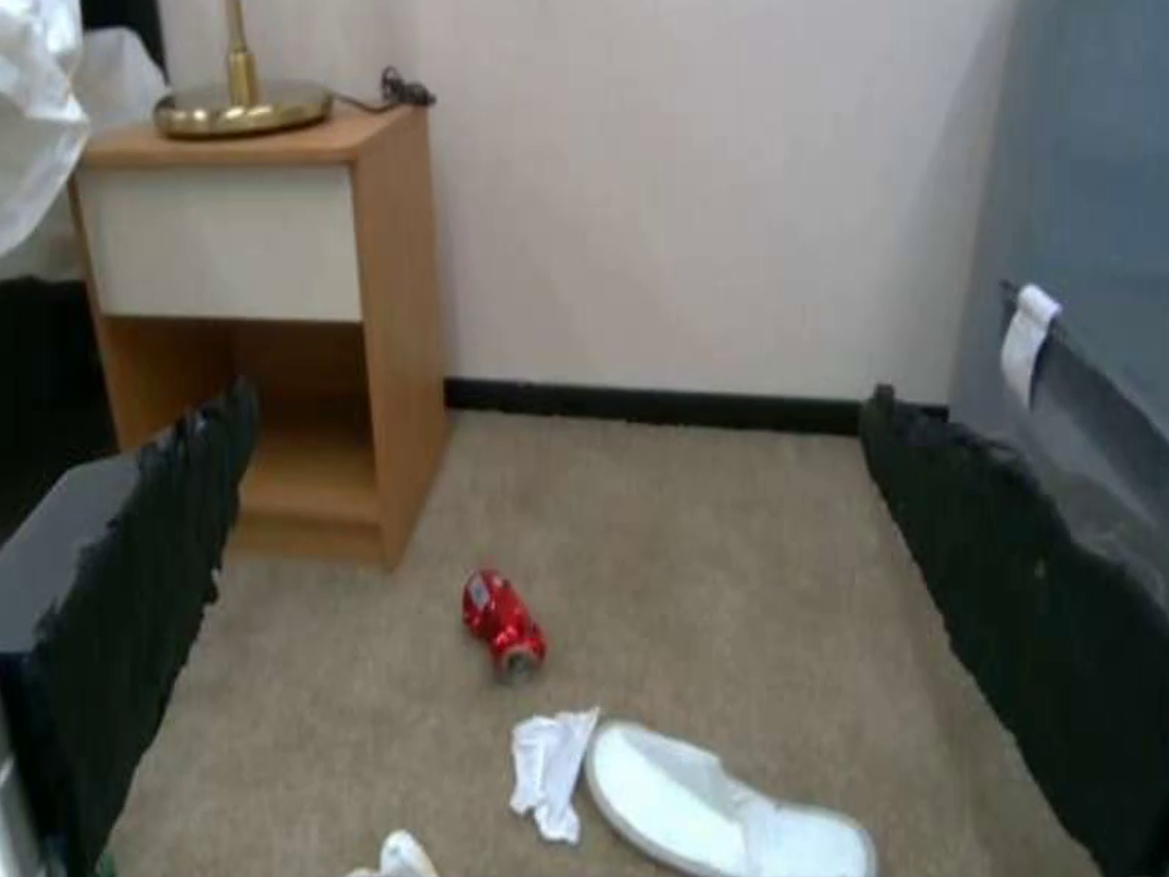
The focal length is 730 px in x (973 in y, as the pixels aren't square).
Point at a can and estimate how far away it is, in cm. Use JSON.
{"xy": [505, 620], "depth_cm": 86.9}
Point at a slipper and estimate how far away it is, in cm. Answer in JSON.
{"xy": [721, 807], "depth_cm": 67.9}
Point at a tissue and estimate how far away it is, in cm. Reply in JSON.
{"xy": [554, 768], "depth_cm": 74.8}
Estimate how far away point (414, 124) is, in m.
1.026
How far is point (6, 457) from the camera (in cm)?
102.1
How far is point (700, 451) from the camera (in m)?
1.210
